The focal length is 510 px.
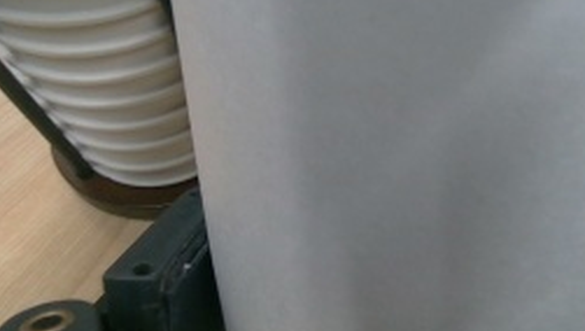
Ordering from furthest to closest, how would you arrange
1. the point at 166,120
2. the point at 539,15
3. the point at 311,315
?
1. the point at 166,120
2. the point at 311,315
3. the point at 539,15

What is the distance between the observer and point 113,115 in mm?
197

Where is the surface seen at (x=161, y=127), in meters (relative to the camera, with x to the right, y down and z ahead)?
(-0.049, -0.015, 0.205)

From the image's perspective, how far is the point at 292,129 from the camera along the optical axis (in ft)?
0.161

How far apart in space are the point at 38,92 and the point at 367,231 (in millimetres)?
177

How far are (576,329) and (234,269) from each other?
4.3 centimetres

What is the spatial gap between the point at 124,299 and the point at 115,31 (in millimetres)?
120

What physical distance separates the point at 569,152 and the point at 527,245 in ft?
0.036

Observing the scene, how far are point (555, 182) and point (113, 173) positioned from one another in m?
0.211

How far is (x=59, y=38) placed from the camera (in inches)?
6.68

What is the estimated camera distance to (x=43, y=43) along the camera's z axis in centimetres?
17.3

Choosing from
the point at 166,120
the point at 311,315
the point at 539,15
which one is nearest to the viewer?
the point at 539,15

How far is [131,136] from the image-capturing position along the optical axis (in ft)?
0.675

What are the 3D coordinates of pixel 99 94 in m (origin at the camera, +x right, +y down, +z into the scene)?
(-0.066, -0.025, 0.188)

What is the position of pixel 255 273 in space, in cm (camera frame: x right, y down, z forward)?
(-0.4, 1.3, 6.3)

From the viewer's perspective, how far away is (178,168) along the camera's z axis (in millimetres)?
225

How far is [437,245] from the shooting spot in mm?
50

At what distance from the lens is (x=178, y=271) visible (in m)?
0.074

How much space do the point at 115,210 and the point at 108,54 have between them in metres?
0.084

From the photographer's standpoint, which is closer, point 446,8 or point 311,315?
point 446,8

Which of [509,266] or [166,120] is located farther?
[166,120]

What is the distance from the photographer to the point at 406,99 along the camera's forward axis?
0.144 feet

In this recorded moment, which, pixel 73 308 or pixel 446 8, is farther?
pixel 73 308
